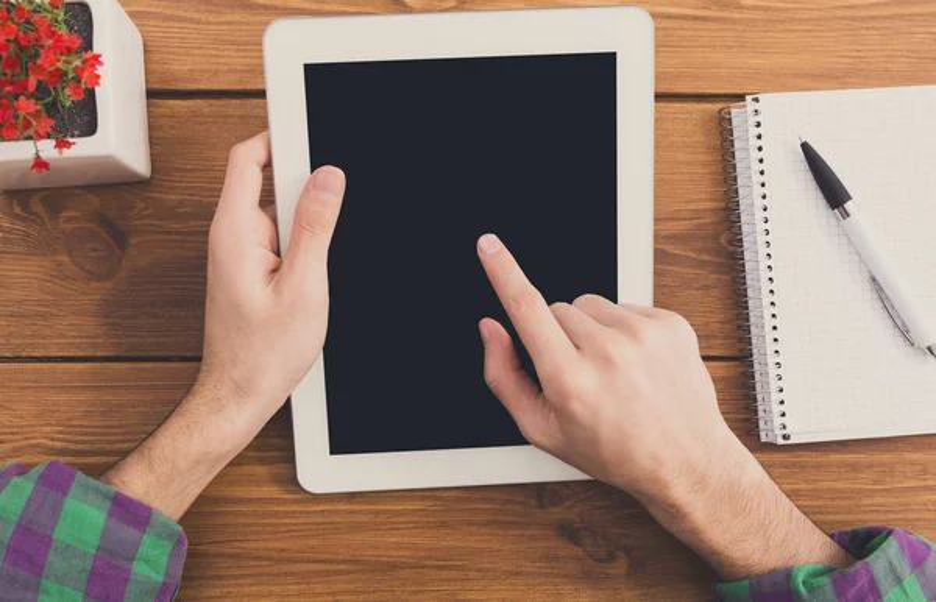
**Before I do anything, I need to know how wide the black pen near (872, 258) is. (in inches)**
0.4 inches

**Find the distance between the pen clip near (891, 311) and the camera. (in inches)**
21.6 inches

**Find the true width of the tablet computer near (428, 214). (in inches)**
7.6 inches

**If you measured the notebook spiral binding near (754, 262) with a tape, what would you get along its longest side? (in inches)**
7.0 inches

**I need the length of the black pen near (872, 258). (in inches)**
5.2 inches

**Estimate how far from the lens the black pen near (872, 258) is. (in inches)**
21.4 inches

